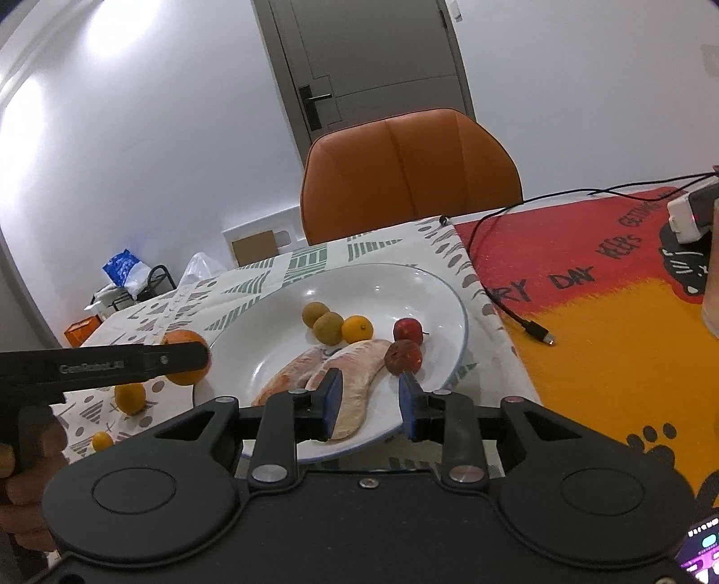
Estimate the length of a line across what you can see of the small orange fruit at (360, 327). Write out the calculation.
True span ≈ 2.5 cm
Endpoints: (341, 332), (372, 325)
Span in pixels = sqrt((372 - 341)^2 + (332 - 325)^2) = 32 px
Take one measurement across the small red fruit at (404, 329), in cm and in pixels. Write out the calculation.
True span ≈ 2.2 cm
Endpoints: (394, 327), (423, 333)
Span in pixels = sqrt((423 - 394)^2 + (333 - 327)^2) = 30 px
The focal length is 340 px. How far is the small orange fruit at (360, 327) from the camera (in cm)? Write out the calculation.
Depth = focal length * true span / span in pixels = 340 * 2.5 / 32 = 26.6 cm
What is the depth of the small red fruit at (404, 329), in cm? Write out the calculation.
Depth = focal length * true span / span in pixels = 340 * 2.2 / 30 = 24.9 cm
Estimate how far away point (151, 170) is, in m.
1.479
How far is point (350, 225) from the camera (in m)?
0.677
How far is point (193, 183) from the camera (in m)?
1.545
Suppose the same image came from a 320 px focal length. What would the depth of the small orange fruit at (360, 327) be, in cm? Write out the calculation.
Depth = focal length * true span / span in pixels = 320 * 2.5 / 32 = 25.0 cm
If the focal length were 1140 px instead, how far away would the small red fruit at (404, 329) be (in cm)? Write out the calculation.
Depth = focal length * true span / span in pixels = 1140 * 2.2 / 30 = 83.6 cm
